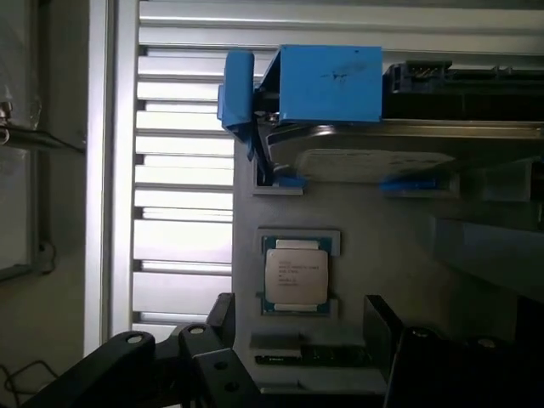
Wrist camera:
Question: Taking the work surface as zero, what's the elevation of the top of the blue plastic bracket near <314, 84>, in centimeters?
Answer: approximately 16.4 cm

